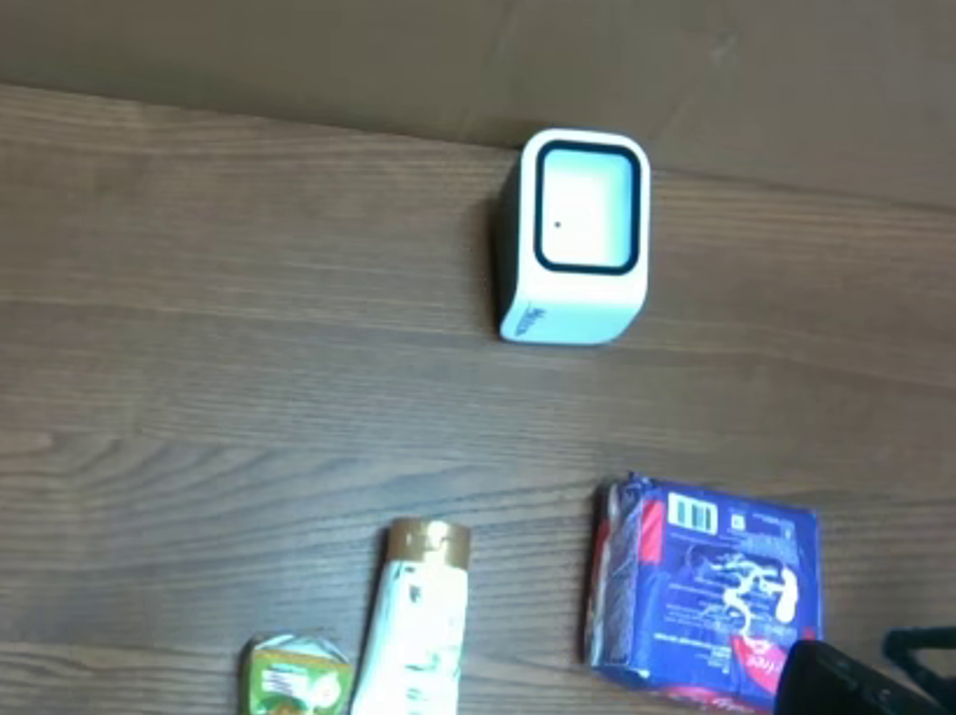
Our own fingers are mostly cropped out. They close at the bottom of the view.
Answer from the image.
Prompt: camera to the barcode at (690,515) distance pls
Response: Around 45.2 cm.

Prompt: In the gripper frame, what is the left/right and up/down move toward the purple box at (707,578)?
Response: Right by 19.3 cm, down by 20.6 cm.

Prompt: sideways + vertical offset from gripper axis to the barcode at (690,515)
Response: Right by 18.9 cm, down by 18.1 cm.

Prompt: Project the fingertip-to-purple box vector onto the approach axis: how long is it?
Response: Around 28.1 cm.

